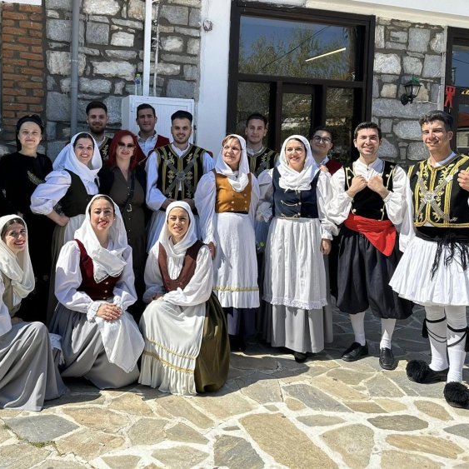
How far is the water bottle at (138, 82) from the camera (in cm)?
585.2
